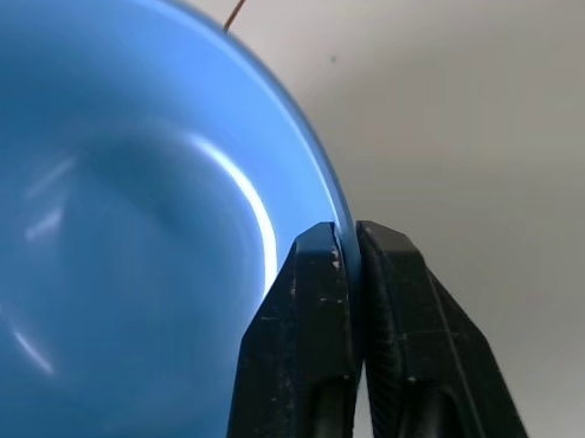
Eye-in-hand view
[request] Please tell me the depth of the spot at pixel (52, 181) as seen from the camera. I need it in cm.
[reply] It's about 14.0 centimeters away.
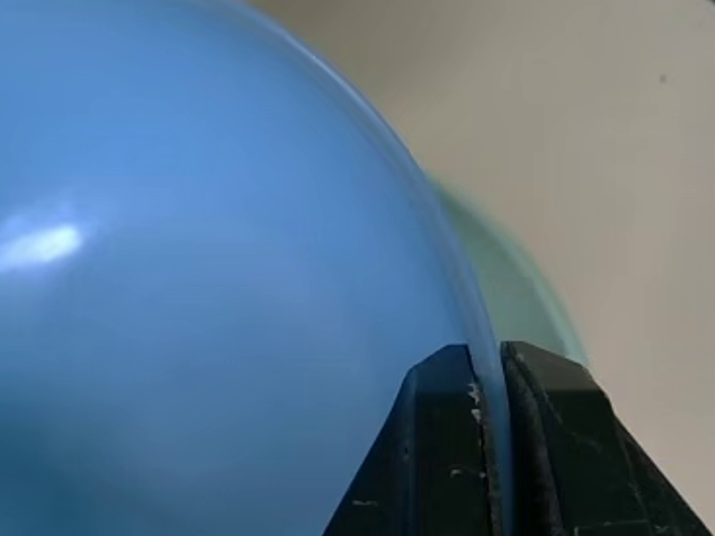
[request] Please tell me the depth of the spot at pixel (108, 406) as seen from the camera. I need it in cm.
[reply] It's about 14.3 centimeters away.
